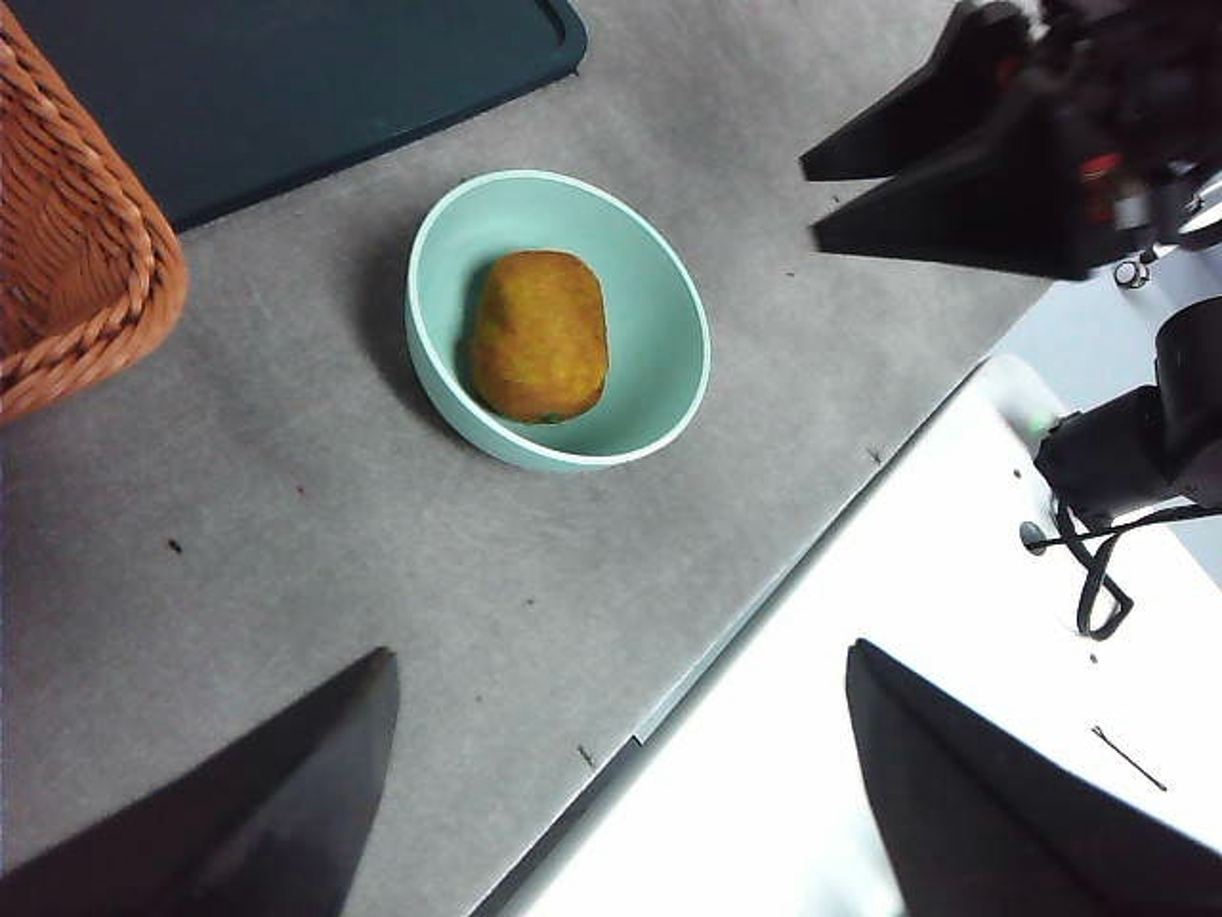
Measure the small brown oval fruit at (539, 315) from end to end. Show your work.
True size ≈ 6.6 cm
Edge pixels: (539, 251), (539, 421)
Apparent size = 421 - 251 = 170 px
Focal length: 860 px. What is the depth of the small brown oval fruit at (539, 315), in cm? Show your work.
Distance from the camera = focal length · true size / apparent size = 860 · 6.6 / 170 = 33.4 cm
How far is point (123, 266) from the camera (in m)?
0.248
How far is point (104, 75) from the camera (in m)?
0.319
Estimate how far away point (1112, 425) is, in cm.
46.6
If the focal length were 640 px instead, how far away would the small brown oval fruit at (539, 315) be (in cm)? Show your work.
Distance from the camera = focal length · true size / apparent size = 640 · 6.6 / 170 = 24.8 cm
